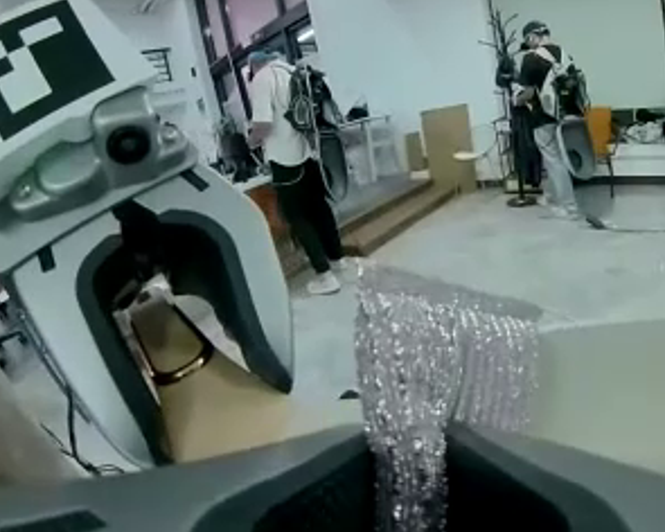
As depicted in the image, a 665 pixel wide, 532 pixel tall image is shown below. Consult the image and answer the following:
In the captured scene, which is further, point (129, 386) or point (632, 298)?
point (632, 298)

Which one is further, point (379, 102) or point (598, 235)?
point (379, 102)

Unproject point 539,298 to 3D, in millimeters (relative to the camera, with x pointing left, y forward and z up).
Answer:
(-1069, 1543, -181)

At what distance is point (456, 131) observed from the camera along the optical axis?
3461 millimetres

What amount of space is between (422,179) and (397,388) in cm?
396.5

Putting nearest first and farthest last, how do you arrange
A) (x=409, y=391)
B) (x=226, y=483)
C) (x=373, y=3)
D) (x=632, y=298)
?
(x=226, y=483), (x=409, y=391), (x=632, y=298), (x=373, y=3)

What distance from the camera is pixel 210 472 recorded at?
7.1cm

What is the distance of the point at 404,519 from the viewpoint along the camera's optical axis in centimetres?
9.1

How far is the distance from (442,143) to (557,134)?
172.8 centimetres

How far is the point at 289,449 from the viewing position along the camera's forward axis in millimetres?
85

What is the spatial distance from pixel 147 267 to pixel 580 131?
2768 mm

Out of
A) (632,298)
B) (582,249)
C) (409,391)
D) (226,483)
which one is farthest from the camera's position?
(582,249)

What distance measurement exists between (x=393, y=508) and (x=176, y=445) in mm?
80

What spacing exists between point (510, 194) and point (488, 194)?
0.858 feet

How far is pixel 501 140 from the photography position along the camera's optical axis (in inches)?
122.24

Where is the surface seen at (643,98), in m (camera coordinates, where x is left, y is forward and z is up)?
(-2.848, 2.128, 1.650)

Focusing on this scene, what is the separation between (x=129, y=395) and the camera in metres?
0.117

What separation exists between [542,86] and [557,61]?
0.211 metres

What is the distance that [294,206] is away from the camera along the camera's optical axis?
224.7cm

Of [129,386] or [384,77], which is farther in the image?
[384,77]

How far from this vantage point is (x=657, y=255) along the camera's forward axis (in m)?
1.409

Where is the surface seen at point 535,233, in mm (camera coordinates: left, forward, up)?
(-1499, 2218, 247)

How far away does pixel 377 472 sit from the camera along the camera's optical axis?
9.3cm
